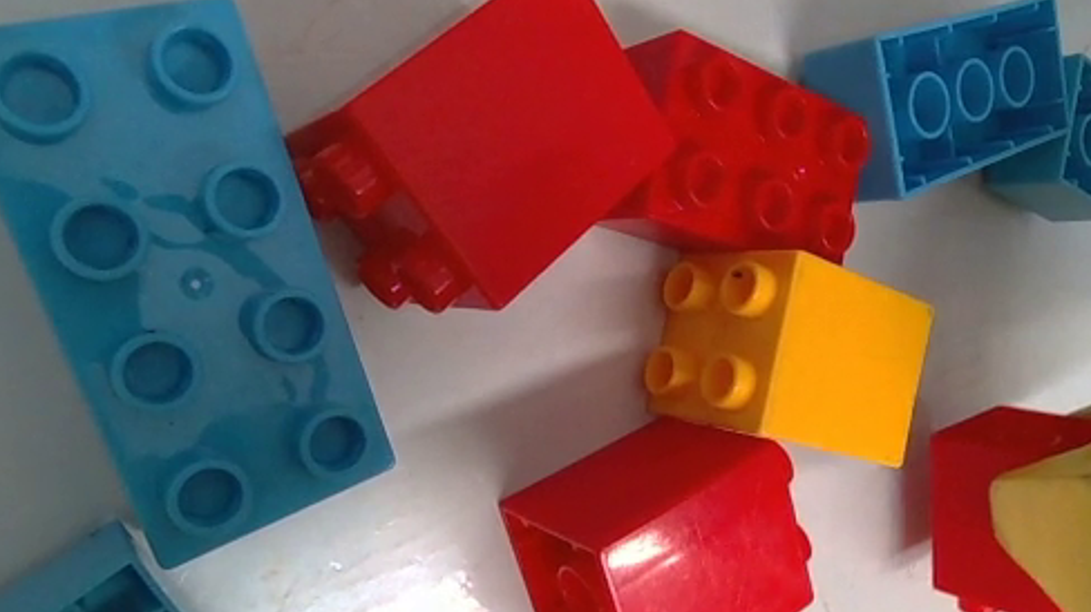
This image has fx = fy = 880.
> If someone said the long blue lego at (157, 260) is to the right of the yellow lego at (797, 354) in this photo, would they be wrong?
yes
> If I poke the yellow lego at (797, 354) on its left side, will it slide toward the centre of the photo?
no
